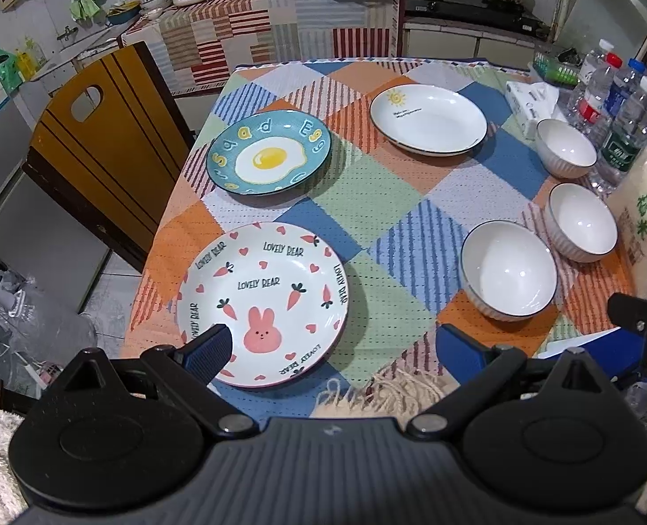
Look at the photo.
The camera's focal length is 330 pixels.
Kindly provide the distance between the spot at (265, 381) and the spot at (209, 254). Answer in cm. Roughly is fine. Format: JSON
Answer:
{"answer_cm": 18}
Is it the spot at (349, 354) or the spot at (397, 45) that's closer to the camera? Format: JSON
Answer:
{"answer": "spot at (349, 354)"}
What's the distance from my viewpoint to the spot at (212, 91)? Answer in cm. Roughly is fine. Format: JSON
Answer:
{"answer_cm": 146}
Tell me the distance between the camera and the spot at (209, 254). Answer in cm. Roughly is fine. Format: JSON
Answer:
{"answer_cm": 40}
How far does the spot at (349, 354) sit from the spot at (212, 91)? Answer in cm. Roughly is fine. Format: JSON
Answer:
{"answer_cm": 160}
How far is the spot at (247, 297) from me, looking through this camera? Answer in cm. Roughly is fine. Format: JSON
Answer:
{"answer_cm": 39}
what depth is the spot at (265, 381) at
Answer in cm. Roughly is fine. Format: JSON
Answer:
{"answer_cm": 32}
